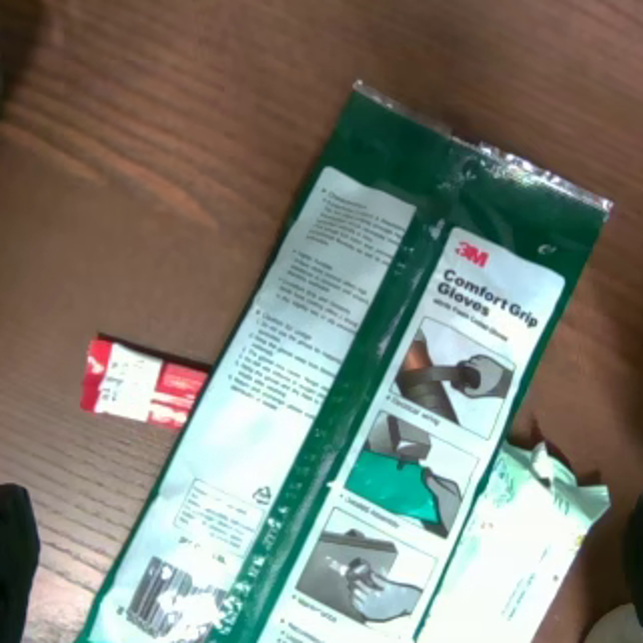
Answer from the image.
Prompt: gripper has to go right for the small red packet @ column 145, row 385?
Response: Nope.

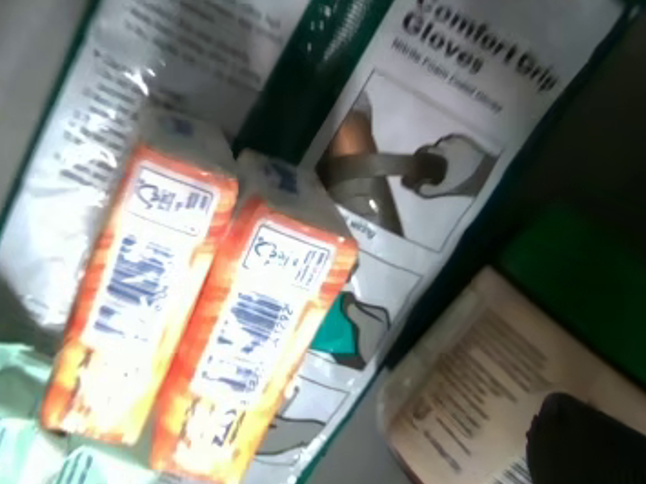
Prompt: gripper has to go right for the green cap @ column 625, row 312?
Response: Yep.

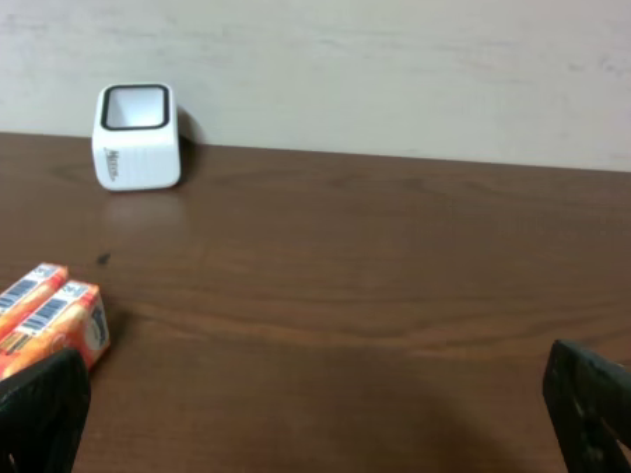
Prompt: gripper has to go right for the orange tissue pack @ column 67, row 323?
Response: Nope.

